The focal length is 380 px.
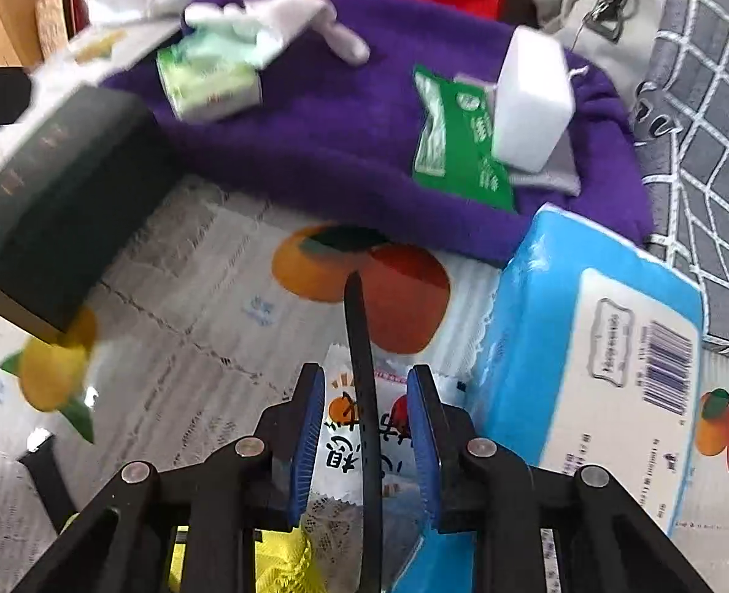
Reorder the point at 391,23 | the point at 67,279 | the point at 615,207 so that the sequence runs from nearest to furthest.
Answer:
the point at 67,279 → the point at 615,207 → the point at 391,23

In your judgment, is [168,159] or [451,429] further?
[168,159]

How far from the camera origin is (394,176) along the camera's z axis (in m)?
0.154

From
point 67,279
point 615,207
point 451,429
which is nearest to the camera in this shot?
point 451,429

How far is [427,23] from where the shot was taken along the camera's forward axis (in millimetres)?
244

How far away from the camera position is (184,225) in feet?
0.600

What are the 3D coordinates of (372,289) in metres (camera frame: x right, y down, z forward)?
(0.004, -0.003, 0.173)

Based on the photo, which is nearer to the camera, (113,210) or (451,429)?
(451,429)

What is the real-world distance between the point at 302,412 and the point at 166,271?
122 millimetres

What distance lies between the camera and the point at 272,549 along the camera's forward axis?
10.0 cm

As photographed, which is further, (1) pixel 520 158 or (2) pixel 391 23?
(2) pixel 391 23

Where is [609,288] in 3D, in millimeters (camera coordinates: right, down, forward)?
(84, -2, 110)

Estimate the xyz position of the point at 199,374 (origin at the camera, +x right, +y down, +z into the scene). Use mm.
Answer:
(-73, 35, 154)

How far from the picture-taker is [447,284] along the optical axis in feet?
0.575

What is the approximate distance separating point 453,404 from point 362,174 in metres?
0.104

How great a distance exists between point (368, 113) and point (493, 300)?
135mm

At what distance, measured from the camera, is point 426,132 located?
18.6cm

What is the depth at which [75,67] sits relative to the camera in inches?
10.07

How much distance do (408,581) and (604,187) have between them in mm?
211

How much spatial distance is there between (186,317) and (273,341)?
45 millimetres

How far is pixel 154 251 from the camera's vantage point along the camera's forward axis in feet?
0.579

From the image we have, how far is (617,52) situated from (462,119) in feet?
0.555

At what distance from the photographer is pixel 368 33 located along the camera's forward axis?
25.5 centimetres
